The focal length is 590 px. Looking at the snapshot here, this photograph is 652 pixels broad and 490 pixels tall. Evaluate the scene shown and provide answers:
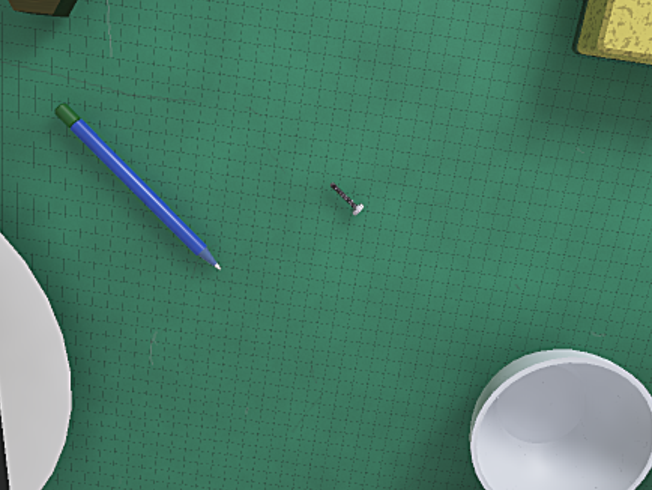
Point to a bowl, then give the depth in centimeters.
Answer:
(562, 435), 35.2 centimeters

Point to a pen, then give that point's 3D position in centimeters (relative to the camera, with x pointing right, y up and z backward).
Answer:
(134, 182), at (-10.1, 3.3, -30.9)

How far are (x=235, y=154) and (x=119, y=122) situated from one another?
0.062 m

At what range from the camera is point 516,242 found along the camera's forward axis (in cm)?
32.4

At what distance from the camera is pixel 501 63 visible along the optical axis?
11.71 inches

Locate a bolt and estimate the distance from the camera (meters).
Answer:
(349, 200), 0.313 meters

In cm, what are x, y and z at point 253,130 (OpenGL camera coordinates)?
(-3.8, 6.1, -30.8)

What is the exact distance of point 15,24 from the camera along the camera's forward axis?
29.4 cm

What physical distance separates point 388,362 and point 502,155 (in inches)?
5.27

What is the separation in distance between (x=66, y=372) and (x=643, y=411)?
314mm

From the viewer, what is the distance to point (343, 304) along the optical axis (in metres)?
0.335

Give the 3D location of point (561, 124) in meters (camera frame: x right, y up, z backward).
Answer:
(0.122, 0.063, -0.305)

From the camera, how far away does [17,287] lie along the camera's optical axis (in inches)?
12.52

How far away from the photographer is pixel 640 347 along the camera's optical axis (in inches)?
13.39

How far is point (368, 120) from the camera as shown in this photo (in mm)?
306

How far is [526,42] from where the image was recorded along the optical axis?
294 mm
